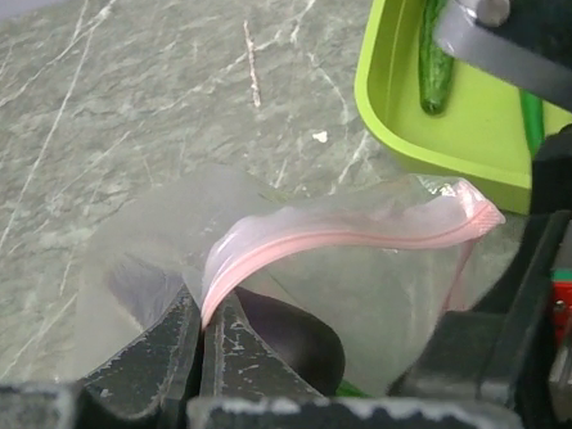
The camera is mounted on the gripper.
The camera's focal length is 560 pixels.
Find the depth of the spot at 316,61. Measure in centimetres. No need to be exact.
49cm
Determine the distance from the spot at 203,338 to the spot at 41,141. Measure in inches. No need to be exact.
19in
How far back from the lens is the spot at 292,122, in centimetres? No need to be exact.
46cm
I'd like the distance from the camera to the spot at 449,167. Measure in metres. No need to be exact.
0.33m
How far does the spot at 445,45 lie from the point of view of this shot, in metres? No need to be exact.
0.10m
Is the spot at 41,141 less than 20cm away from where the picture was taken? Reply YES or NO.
NO
